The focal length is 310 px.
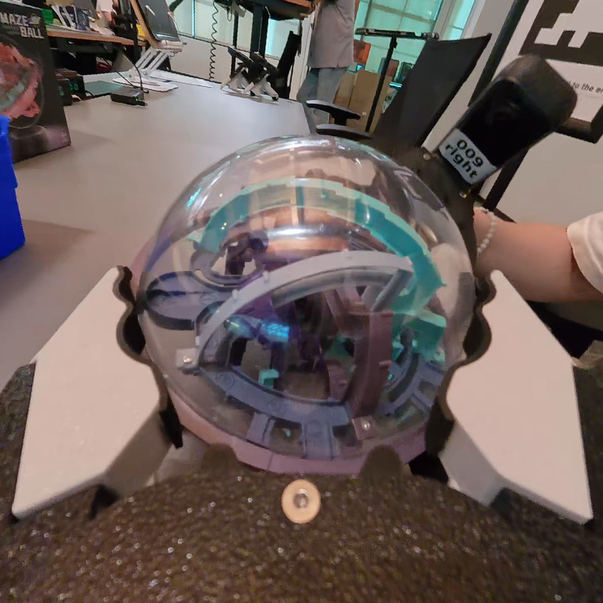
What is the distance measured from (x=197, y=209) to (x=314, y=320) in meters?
0.060

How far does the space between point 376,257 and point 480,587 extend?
0.076 meters

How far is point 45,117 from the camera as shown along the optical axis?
16.64 inches

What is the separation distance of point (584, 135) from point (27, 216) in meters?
0.742

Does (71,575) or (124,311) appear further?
(124,311)

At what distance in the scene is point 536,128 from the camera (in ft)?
0.561

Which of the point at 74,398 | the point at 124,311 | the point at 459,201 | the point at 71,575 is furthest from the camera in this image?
the point at 459,201

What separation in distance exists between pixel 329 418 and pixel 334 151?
99mm

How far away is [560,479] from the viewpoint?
0.058 meters

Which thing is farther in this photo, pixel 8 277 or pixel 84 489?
pixel 8 277

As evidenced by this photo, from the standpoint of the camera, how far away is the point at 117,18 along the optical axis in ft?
11.087

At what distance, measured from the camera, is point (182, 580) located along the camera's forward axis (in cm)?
4.4

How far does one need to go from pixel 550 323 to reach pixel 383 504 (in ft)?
1.601

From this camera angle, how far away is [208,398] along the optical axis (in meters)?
0.114

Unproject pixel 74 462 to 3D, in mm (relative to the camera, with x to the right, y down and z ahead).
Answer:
(-43, 30, 61)

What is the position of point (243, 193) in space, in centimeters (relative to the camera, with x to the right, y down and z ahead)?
(-2.1, -4.0, 11.2)

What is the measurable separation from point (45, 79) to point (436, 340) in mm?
584

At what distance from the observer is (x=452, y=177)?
0.239 m

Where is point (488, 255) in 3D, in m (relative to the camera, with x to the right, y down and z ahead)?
(0.205, -0.051, 0.339)

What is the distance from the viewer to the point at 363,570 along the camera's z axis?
0.045 metres

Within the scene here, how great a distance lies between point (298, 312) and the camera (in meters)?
0.103

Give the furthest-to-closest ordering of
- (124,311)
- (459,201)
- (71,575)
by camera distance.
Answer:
(459,201) → (124,311) → (71,575)

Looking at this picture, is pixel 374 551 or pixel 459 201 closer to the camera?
pixel 374 551
